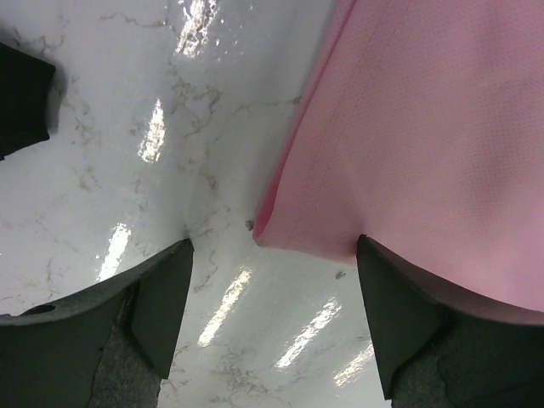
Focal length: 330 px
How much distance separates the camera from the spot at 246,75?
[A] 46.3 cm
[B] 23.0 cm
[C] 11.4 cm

[C]

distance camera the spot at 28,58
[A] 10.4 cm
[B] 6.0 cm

[A]

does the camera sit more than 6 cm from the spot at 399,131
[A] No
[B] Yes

[B]

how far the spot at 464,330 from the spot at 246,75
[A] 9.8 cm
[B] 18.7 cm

[A]

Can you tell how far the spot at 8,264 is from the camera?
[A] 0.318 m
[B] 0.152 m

[B]

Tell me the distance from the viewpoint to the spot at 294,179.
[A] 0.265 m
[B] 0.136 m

[B]

